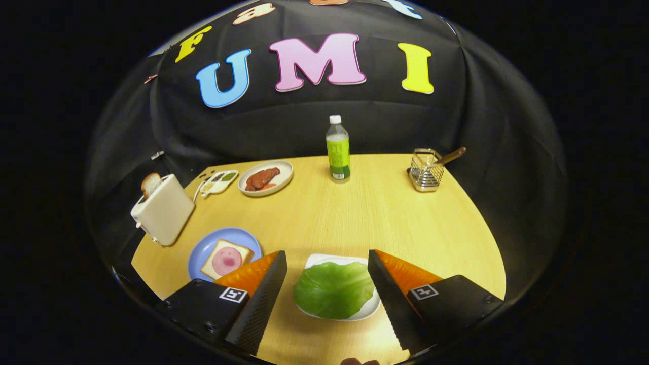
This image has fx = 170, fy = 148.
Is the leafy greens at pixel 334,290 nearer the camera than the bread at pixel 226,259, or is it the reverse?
The leafy greens.
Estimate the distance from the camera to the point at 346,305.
17.6 cm.
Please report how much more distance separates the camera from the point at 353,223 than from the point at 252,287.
27.4 cm.
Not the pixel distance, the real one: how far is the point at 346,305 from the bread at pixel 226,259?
23.9 cm.
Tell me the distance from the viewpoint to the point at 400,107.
56.8 cm.
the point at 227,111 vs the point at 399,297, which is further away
The point at 227,111.
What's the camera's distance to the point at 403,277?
8.9 cm.
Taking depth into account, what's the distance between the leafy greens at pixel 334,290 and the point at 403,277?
15.4 cm.
